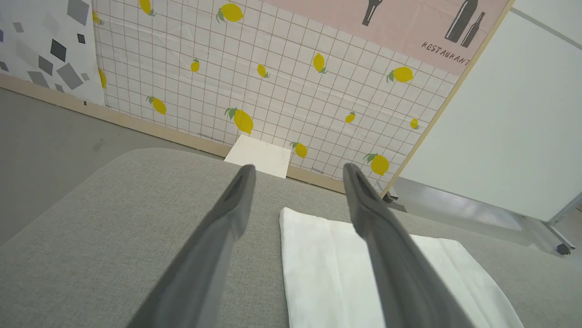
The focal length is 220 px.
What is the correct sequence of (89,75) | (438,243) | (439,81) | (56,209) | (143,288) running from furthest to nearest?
(89,75) > (439,81) > (438,243) > (56,209) > (143,288)

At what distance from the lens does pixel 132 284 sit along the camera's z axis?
207 millimetres

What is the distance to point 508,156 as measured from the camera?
103.3 cm

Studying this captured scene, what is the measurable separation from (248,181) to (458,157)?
127.4 centimetres

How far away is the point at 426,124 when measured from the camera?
0.807 meters

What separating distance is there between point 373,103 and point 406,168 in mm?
502

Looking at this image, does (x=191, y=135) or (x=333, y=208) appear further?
(x=191, y=135)

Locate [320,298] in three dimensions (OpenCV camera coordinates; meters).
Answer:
(0.035, 0.159, 0.244)

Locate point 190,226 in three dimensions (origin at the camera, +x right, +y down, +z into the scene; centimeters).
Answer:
(-12.4, 8.9, 27.7)

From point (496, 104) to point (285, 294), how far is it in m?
1.172

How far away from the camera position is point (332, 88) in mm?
779

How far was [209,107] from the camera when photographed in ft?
2.817

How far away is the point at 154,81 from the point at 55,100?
499 millimetres

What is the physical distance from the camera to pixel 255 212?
32.4 centimetres

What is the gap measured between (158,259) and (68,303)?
0.249ft

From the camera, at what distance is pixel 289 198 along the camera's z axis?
0.374 m

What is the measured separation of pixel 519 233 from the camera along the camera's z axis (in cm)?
115.8

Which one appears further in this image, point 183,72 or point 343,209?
point 183,72

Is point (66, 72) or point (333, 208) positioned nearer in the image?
point (333, 208)

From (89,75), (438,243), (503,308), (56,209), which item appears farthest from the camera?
(89,75)

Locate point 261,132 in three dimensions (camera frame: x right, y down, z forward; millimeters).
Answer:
(-112, -89, 894)

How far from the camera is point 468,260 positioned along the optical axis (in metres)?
0.364

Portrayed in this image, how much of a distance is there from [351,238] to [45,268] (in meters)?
0.350
